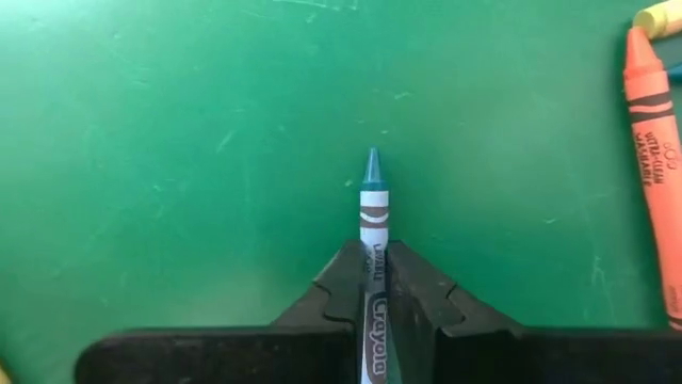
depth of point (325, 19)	10.8cm
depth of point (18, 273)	13.4cm
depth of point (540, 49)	9.8cm
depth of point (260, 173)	11.5cm
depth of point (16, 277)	13.4cm
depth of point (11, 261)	13.4cm
